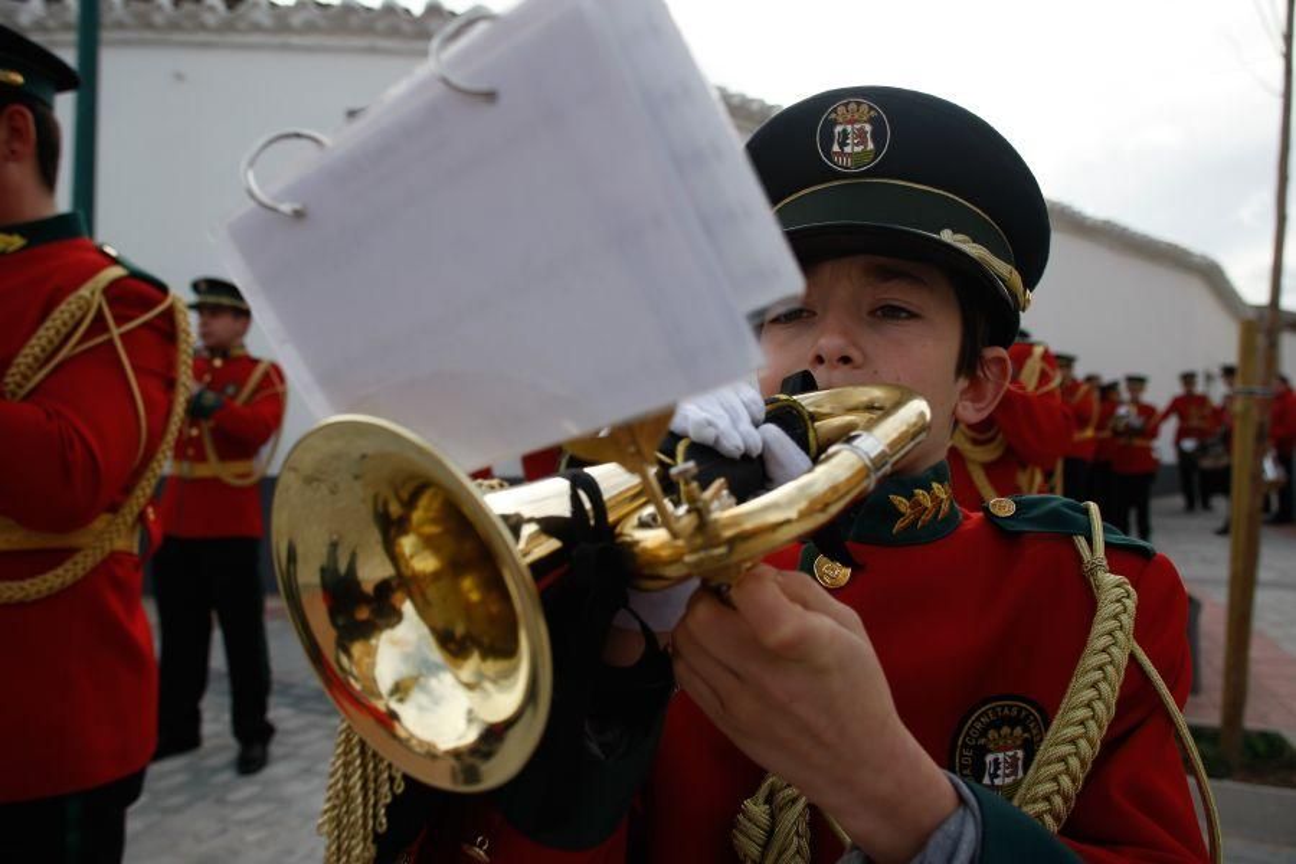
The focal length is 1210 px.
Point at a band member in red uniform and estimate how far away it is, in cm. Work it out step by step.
Location: (219, 533)
Edges: (228, 282), (236, 766)
Size in pixels = sqrt((236 - 228)**2 + (766 - 282)**2) = 484 px
Real size ~ 162.0 cm
Depth = focal length * real size / size in pixels = 1210 * 162.0 / 484 = 405.0 cm
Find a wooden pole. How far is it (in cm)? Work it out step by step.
Location: (1242, 547)
Edges: (1233, 763), (1250, 318)
Size in pixels = sqrt((1250 - 1233)**2 + (763 - 318)**2) = 445 px
Real size ~ 135.4 cm
Depth = focal length * real size / size in pixels = 1210 * 135.4 / 445 = 368.2 cm
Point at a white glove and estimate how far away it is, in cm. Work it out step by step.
Location: (723, 421)
Edges: (671, 418), (763, 419)
Size in pixels = sqrt((763 - 671)**2 + (419 - 418)**2) = 92 px
Real size ~ 8.6 cm
Depth = focal length * real size / size in pixels = 1210 * 8.6 / 92 = 113.1 cm
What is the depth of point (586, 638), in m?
1.034
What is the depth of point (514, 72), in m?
0.818
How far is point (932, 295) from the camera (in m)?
1.380
